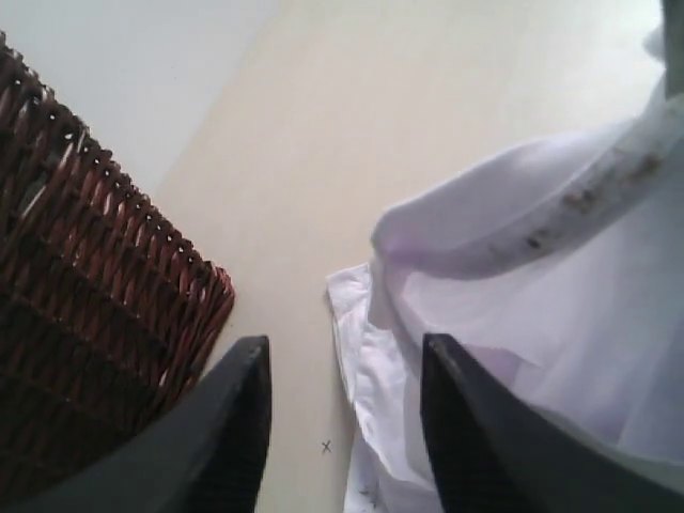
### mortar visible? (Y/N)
N.

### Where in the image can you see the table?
column 353, row 128

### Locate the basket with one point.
column 87, row 290

